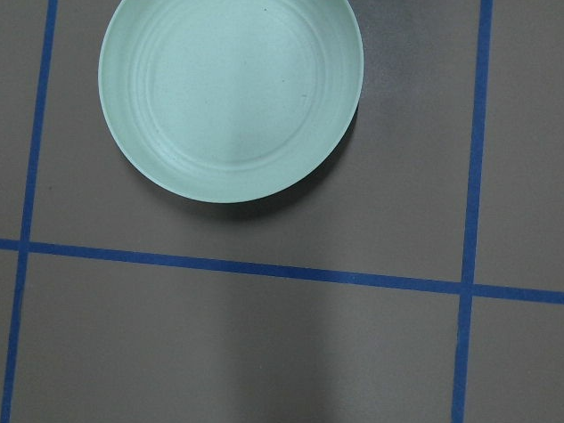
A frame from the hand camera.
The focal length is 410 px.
- How far does the camera sit from the point at (15, 321)? Use mm.
- 392 millimeters
- How far does the camera sit from the point at (425, 213)? Use mm.
- 350 millimeters
- How far does the camera sit from the point at (301, 66)? Use mm.
- 363 millimeters
